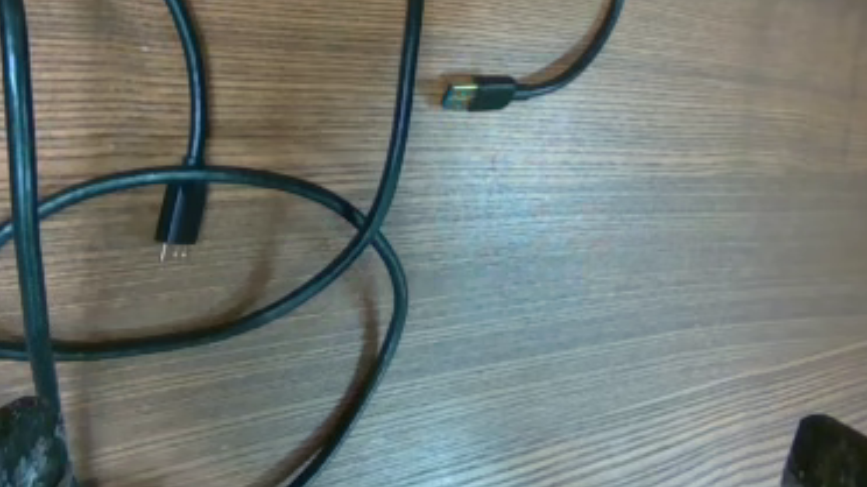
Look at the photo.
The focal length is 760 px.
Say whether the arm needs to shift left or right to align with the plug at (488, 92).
right
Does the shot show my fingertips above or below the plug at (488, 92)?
The fingertips appear below the plug at (488, 92) in the shot.
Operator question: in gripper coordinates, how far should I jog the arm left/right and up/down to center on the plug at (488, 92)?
Go 2.1 centimeters right and 3.2 centimeters down.
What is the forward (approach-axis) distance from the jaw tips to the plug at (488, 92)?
Around 22.1 centimeters forward.
